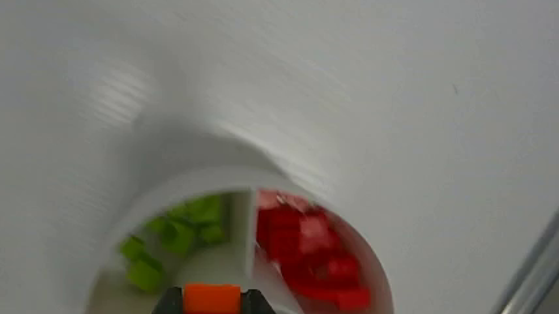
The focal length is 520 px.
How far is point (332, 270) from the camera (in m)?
0.271
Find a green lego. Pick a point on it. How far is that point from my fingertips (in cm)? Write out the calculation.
Where the fingertips would meet: pixel (214, 297), depth ≈ 14.9 cm
Green lego: pixel (145, 274), depth ≈ 27.9 cm
Ahead = object depth - fingertip depth = 27.9 - 14.9 = 13.0 cm
Right of the fingertips ≈ -3.9 cm
Down from the fingertips ≈ 0.6 cm
Total distance = √(ahead² + right² + down²) = √(13.0² + (-3.9)² + 0.6²) = 13.6 cm
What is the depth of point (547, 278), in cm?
36.2
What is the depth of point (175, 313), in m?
0.118
